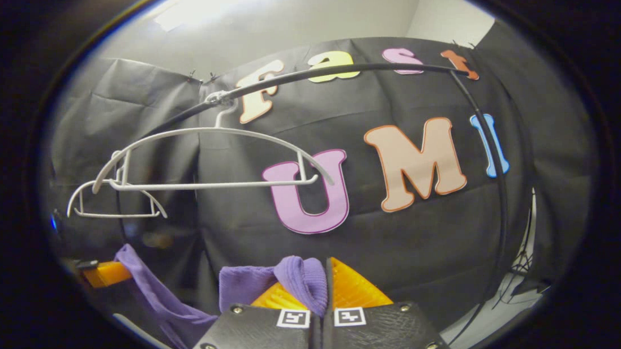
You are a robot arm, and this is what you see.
Answer this for the image: the curved black rail seen at (x=347, y=68) closer to the camera than the spot at pixel (x=269, y=193)? Write 1 for yes and 0 for no.
Answer:
1
What distance separates the purple garment seen at (x=297, y=279) from the camera?
Answer:
9.0 cm
Relative to the camera, is the spot at pixel (x=388, y=190) farther off than the spot at pixel (x=281, y=151)? Write 1 for yes and 0 for no.
Answer:
0
What's the range from the camera to the spot at pixel (x=315, y=88)?
Answer:
64.6 cm
At what distance from the camera does the spot at pixel (x=297, y=212) appear?
Answer:
57.2 cm
